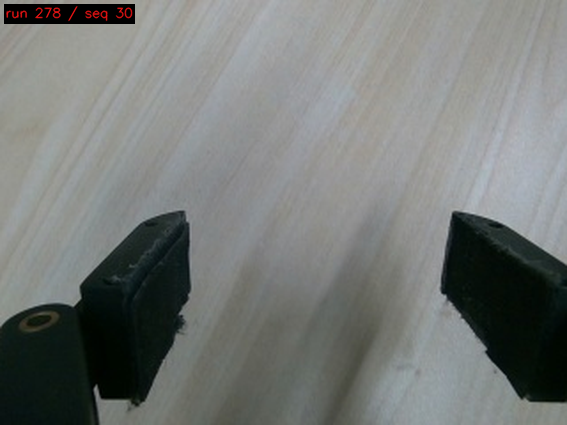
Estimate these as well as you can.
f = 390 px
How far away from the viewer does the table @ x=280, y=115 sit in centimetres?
14.6 cm
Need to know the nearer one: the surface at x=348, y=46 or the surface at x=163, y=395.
The surface at x=163, y=395
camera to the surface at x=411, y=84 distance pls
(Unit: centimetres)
14.8 cm
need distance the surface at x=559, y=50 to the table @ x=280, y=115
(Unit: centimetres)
11.4 cm
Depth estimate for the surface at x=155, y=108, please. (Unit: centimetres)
14.7 cm
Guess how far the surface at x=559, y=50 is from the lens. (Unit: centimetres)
15.2 cm
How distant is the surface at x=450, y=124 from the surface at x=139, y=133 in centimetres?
11.8 cm
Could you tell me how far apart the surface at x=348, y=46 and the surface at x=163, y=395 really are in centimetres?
14.4 cm
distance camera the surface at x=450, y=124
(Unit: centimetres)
14.5 cm
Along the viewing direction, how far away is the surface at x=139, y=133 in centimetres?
14.5 cm
